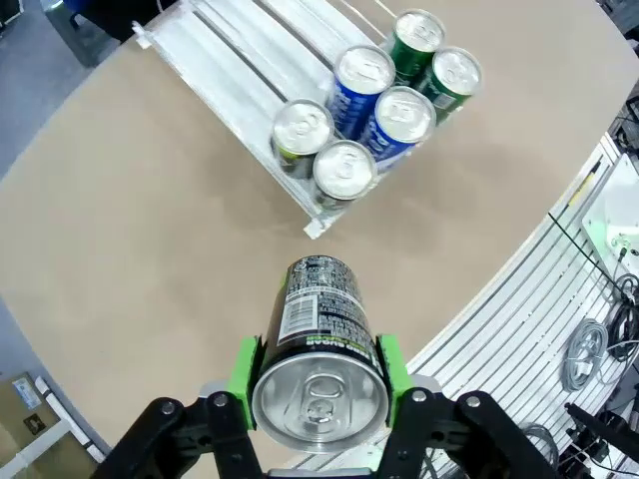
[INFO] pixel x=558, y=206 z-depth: 582 millimeters.
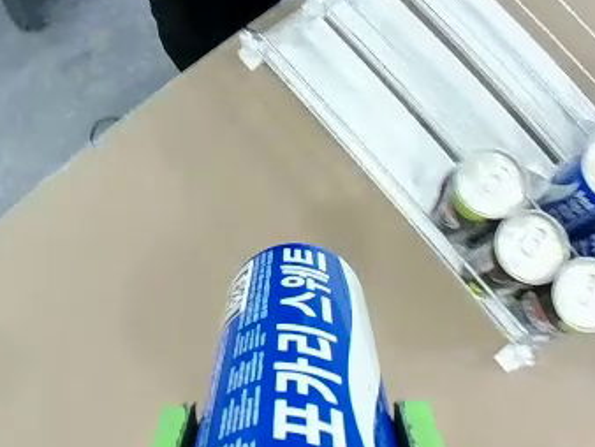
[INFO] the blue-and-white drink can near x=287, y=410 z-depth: 121 millimeters.
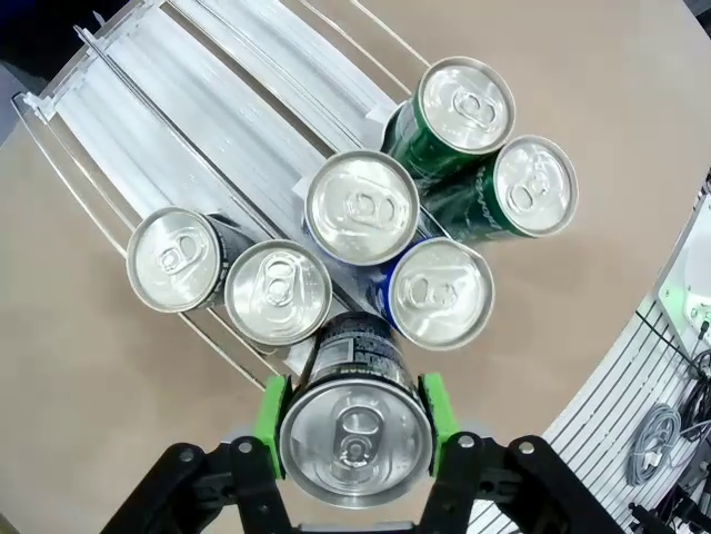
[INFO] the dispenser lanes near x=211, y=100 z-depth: 294 millimeters.
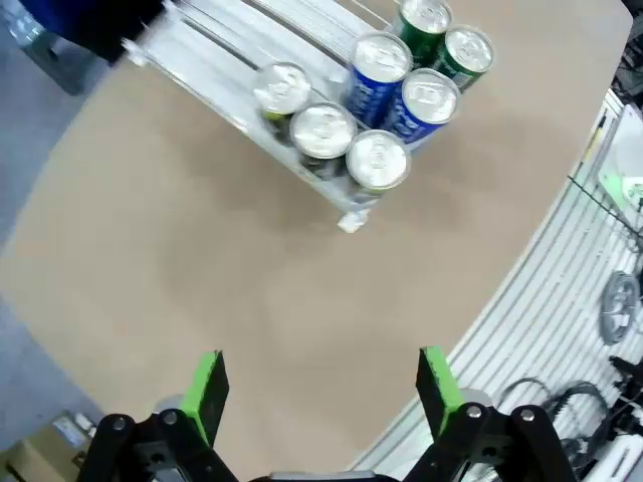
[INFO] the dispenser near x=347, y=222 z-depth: 414 millimeters.
